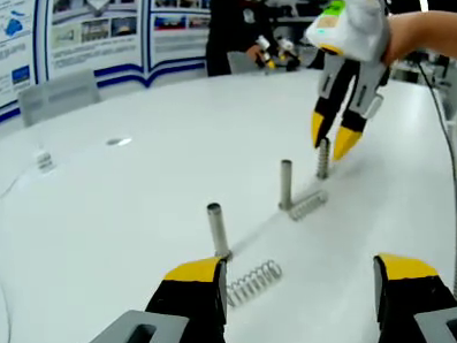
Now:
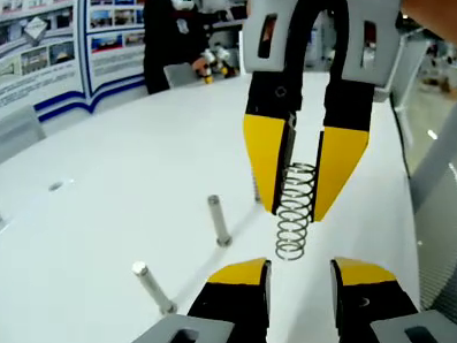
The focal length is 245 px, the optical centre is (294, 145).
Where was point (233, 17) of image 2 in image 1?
[298, 14]
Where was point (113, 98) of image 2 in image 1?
[172, 75]
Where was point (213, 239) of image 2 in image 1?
[275, 202]
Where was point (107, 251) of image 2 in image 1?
[166, 200]
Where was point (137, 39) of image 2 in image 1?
[201, 23]
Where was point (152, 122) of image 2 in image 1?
[215, 100]
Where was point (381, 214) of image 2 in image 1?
[428, 205]
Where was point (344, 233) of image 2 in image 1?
[395, 214]
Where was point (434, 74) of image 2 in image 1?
out of view
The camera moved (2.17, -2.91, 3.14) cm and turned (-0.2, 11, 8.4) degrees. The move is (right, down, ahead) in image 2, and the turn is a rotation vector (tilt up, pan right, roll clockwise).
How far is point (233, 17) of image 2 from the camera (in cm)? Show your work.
Match in image 1: (298, 14)
Lens distortion: too large to triangulate
Estimated depth ≈ 217.2 cm
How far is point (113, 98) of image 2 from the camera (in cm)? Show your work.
Match in image 1: (172, 75)
Lens distortion: too large to triangulate
Estimated depth ≈ 181.9 cm
